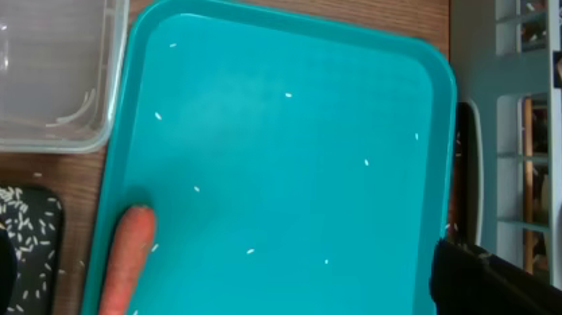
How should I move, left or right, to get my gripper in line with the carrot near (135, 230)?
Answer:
Left, as far as I can tell.
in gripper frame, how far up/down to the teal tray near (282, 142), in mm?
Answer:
You'd move 132 millimeters down.
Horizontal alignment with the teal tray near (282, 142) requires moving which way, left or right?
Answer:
Right, as far as I can tell.
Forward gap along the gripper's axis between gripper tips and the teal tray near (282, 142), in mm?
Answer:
Something like 259 millimeters.
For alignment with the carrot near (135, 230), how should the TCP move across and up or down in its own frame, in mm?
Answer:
Shift 67 millimeters left and 163 millimeters down.
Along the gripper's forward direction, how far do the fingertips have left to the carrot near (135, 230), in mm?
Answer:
181 millimeters along the approach axis.
